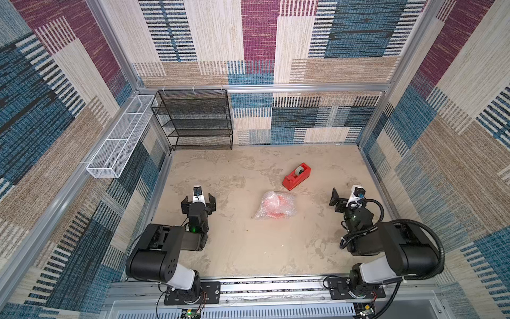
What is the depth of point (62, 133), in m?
0.587
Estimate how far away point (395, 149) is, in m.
0.965
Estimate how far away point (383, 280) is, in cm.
58.0
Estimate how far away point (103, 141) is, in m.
0.712
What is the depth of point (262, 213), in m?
0.882
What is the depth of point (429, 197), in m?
0.775
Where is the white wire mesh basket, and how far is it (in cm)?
(111, 158), 72.1 cm
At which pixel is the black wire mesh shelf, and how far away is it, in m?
(193, 120), 1.118 m
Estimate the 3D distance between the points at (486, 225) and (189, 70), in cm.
117.9
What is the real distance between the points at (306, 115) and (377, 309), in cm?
89.6
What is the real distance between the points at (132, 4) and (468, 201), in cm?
130.0
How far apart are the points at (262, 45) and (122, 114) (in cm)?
63.3
